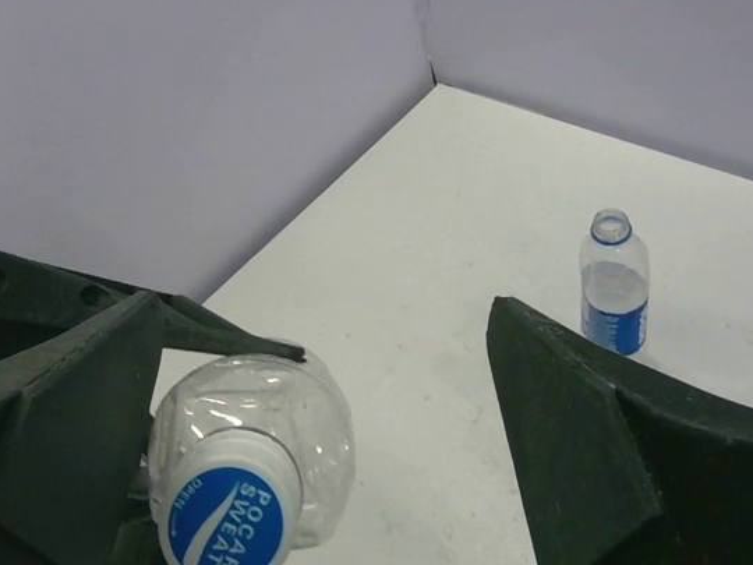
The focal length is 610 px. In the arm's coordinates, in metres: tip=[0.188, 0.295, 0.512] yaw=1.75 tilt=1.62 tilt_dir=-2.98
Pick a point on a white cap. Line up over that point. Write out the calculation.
White cap: at (227, 519)
Spot straight below the gripper: below the image
Offset right in the image ~ -0.023 m
Offset up in the image ~ -0.047 m (measured in the arm's xy plane; from this camera angle, the point appears above the landing spot)
Image right, in the arm's axes = (cos(yaw), sin(yaw)) = (cos(1.75), sin(1.75)) = (-0.178, 0.984)
Image up, in the arm's axes = (-sin(yaw), cos(yaw)) = (-0.984, -0.178)
Move = offset right * image right + offset up * image up = -0.023 * (-0.178, 0.984) + (-0.047) * (-0.984, -0.178) = (0.050, -0.014) m
Goal = tip + move = (0.188, 0.295) + (0.050, -0.014) = (0.238, 0.281) m
Length of the move = sqrt(0.050**2 + (-0.014)**2) = 0.052 m
Lined up already (within 0.02 m)? 0.052 >= 0.02, so no
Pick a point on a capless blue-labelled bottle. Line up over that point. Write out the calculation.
Capless blue-labelled bottle: at (612, 257)
Spot straight below the gripper: below the image
Offset right in the image ~ 0.137 m
Offset up in the image ~ 0.230 m
Image right, in the arm's axes = (cos(yaw), sin(yaw)) = (cos(1.75), sin(1.75)) = (-0.178, 0.984)
Image up, in the arm's axes = (-sin(yaw), cos(yaw)) = (-0.984, -0.178)
Move = offset right * image right + offset up * image up = 0.137 * (-0.178, 0.984) + 0.230 * (-0.984, -0.178) = (-0.251, 0.094) m
Goal = tip + move = (0.188, 0.295) + (-0.251, 0.094) = (-0.063, 0.389) m
Length of the move = sqrt((-0.251)**2 + 0.094**2) = 0.268 m
Lined up already (within 0.02 m)? 0.268 >= 0.02, so no
